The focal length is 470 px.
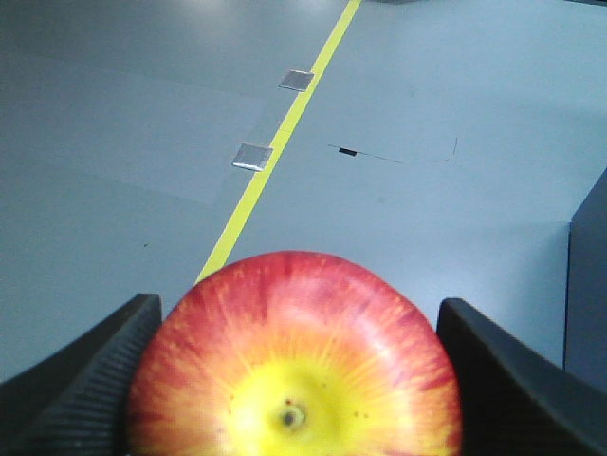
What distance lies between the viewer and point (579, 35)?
1913 millimetres

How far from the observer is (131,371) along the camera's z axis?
0.100 m

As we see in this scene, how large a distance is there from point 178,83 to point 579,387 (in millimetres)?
1991

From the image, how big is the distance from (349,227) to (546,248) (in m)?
0.563

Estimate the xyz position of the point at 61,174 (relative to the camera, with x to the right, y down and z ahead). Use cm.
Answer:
(-83.9, -13.8, 165.0)

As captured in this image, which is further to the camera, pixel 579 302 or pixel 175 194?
pixel 175 194

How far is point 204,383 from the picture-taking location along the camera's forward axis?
9.4cm

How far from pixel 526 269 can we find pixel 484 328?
1348mm

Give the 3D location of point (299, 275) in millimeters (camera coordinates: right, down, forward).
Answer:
(-1, 14, 109)

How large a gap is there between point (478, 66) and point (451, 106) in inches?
10.29

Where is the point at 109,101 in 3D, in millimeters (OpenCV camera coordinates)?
(-761, -447, 1871)

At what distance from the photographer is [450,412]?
0.319 feet

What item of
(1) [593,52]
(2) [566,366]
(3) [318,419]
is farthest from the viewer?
(1) [593,52]

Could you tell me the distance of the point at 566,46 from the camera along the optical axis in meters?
1.879

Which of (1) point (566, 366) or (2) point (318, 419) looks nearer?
(2) point (318, 419)

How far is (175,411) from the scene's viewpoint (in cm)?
9.2

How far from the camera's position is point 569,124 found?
1625 millimetres

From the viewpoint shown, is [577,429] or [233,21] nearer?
[577,429]

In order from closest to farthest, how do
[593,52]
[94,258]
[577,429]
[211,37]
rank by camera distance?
[577,429] < [94,258] < [593,52] < [211,37]

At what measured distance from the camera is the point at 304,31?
206.7 cm

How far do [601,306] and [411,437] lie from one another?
113.7cm

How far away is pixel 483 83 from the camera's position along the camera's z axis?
1.783 metres

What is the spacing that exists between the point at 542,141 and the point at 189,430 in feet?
5.710
